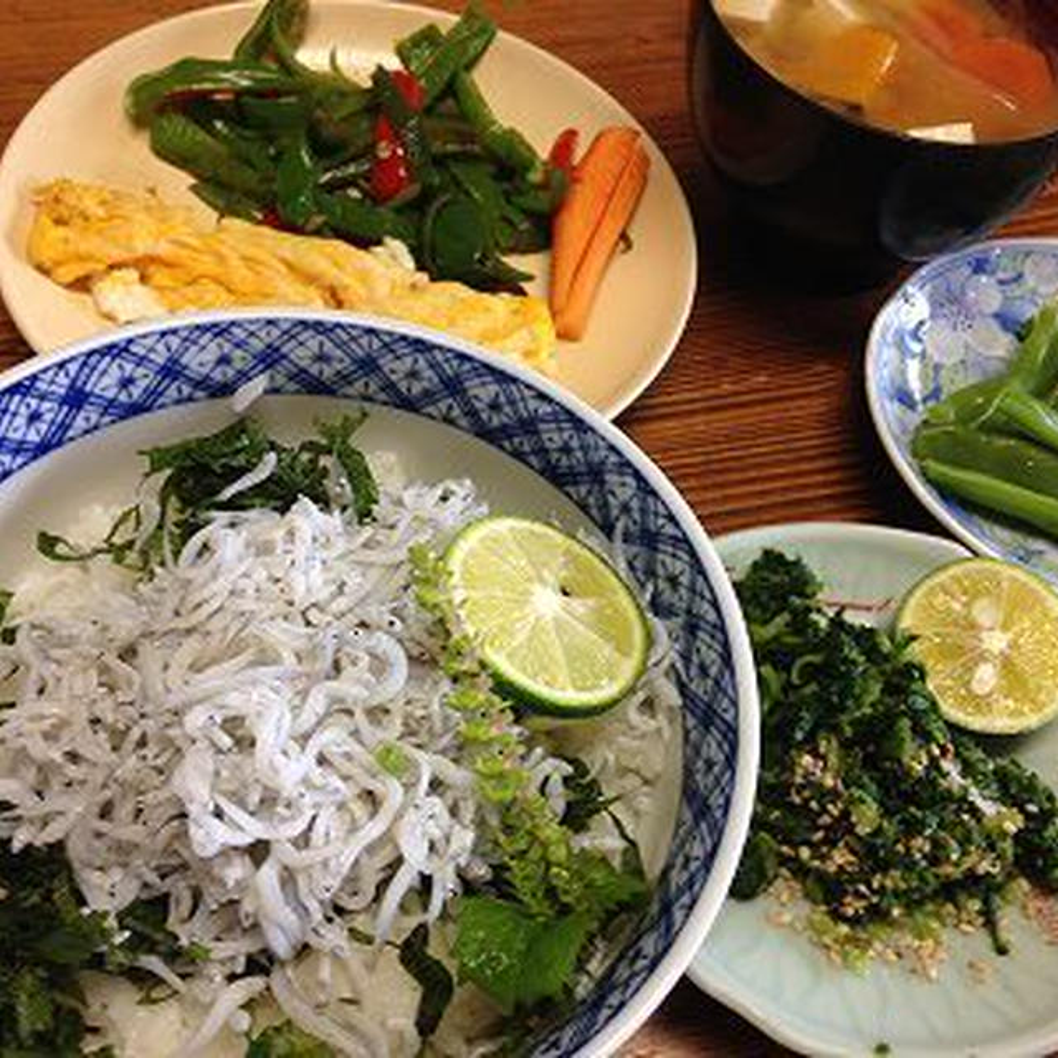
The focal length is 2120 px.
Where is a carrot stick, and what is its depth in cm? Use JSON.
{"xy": [602, 247], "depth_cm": 58.2}
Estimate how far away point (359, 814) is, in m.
0.422
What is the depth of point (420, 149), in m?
0.599
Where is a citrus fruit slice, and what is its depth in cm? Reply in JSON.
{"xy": [546, 615], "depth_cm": 43.9}
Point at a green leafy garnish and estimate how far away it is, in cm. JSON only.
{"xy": [524, 842], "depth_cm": 42.0}
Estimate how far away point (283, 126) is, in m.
0.602
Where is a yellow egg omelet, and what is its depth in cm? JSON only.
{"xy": [257, 270], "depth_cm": 56.2}
